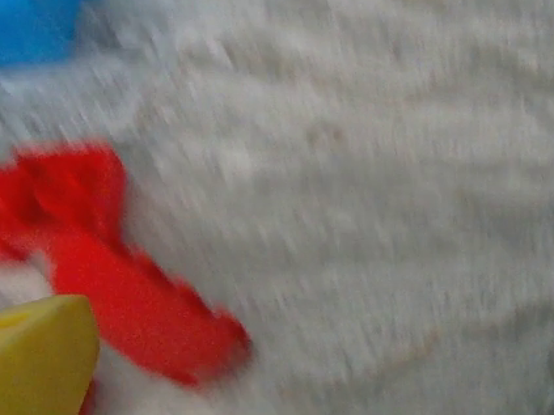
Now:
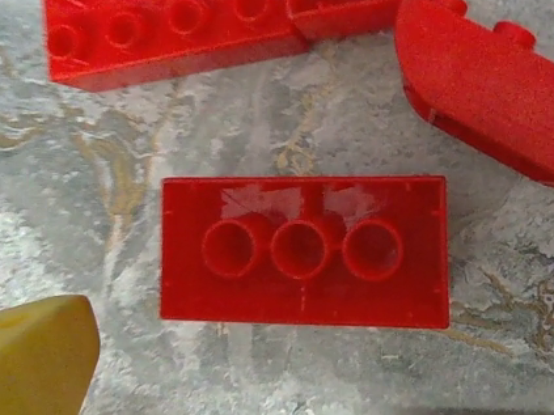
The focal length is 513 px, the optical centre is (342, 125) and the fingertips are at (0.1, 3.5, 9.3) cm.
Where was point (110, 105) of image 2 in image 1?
out of view
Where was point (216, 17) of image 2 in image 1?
out of view
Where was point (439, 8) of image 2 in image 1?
[97, 247]
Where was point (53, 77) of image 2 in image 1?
out of view
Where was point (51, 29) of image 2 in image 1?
out of view
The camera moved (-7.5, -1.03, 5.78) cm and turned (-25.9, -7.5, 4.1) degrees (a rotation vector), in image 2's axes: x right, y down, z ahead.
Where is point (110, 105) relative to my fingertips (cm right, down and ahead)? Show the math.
Match in image 1: out of view, so can't triangulate
Depth by eye: about 14.5 cm
Right of the camera = (x - centre x) * depth / focal length = (110 - 342) * 14.5 / 513 = -6.6 cm
Down from the camera = (y - centre y) * depth / focal length = (105 - 125) * 14.5 / 513 = -0.6 cm
Offset = (right, down, depth) - fingertips = (-6.6, -0.6, 14.5) - (0.1, 3.5, 9.3) = (-6.7, -4.1, 5.2) cm
Between the fingers? no
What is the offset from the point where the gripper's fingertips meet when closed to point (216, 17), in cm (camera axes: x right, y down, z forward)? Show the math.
Match in image 1: out of view, so can't triangulate
Depth by eye: about 12.3 cm
Right of the camera = (x - centre x) * depth / focal length = (216 - 342) * 12.3 / 513 = -3.0 cm
Down from the camera = (y - centre y) * depth / focal length = (17 - 125) * 12.3 / 513 = -2.6 cm
Offset = (right, down, depth) - fingertips = (-3.0, -2.6, 12.3) - (0.1, 3.5, 9.3) = (-3.1, -6.1, 3.0) cm
Between the fingers? no
